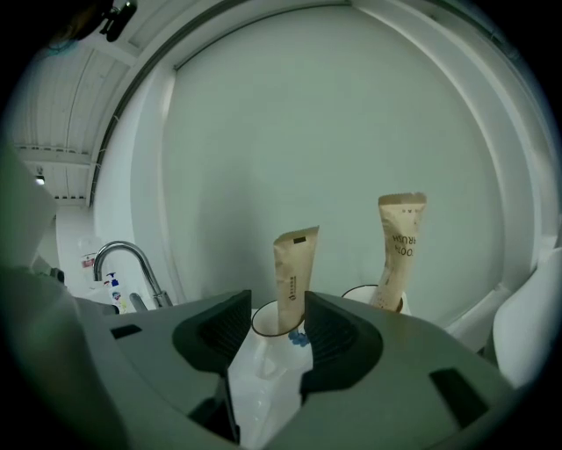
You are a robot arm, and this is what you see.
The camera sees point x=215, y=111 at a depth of 42 centimetres.
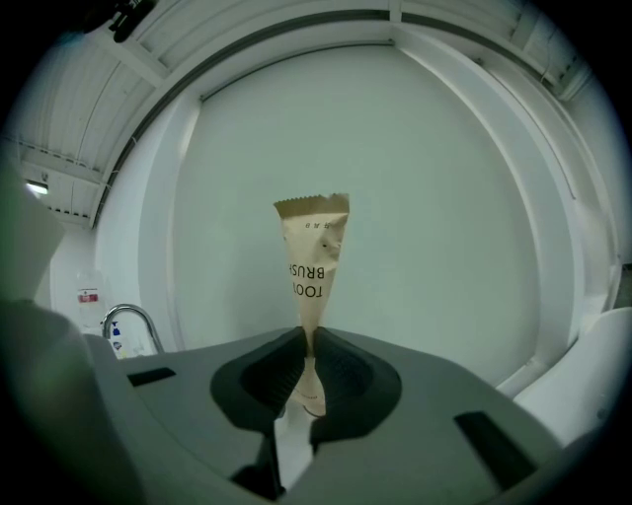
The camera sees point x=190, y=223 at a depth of 52 centimetres.
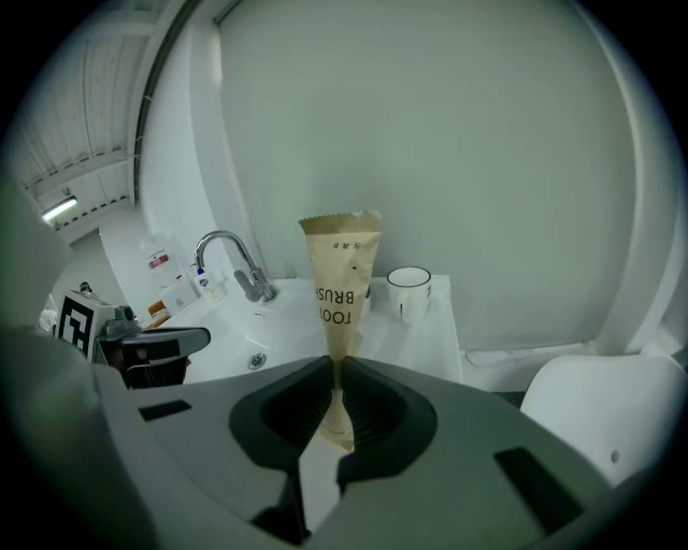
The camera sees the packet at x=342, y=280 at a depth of 10 centimetres.
